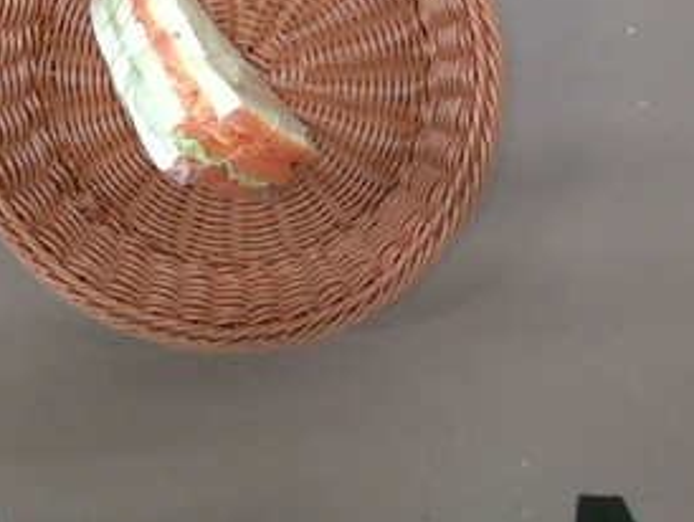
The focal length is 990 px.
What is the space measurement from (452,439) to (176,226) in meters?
0.218

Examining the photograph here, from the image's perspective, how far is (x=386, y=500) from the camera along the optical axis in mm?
639

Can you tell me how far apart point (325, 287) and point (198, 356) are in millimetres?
108

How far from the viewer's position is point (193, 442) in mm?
629

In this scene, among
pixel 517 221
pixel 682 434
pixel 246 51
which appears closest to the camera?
pixel 246 51

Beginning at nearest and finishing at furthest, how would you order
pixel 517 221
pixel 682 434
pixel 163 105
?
1. pixel 163 105
2. pixel 517 221
3. pixel 682 434

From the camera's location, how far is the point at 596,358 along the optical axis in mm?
609

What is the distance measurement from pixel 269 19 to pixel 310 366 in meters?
0.213

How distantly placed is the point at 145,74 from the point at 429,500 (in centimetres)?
33.2

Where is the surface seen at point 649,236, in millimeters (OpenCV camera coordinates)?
(182, -15, 586)

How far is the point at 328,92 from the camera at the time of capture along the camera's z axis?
1.797ft

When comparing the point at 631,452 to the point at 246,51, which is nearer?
the point at 246,51

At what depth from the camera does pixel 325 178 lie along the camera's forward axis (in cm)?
56.4

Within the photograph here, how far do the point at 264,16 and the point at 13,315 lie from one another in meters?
0.241

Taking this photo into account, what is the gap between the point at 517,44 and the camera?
0.553 meters

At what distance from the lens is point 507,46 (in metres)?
0.554

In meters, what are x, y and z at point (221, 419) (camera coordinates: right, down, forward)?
(-0.078, 0.098, 0.624)

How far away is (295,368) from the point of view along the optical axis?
613 mm

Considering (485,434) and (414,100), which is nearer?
(414,100)

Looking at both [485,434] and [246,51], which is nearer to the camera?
[246,51]

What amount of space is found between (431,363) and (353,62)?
19.3 cm

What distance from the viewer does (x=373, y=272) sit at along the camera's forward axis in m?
0.543

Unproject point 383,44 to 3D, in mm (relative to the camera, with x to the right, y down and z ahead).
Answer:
(21, -121, 540)
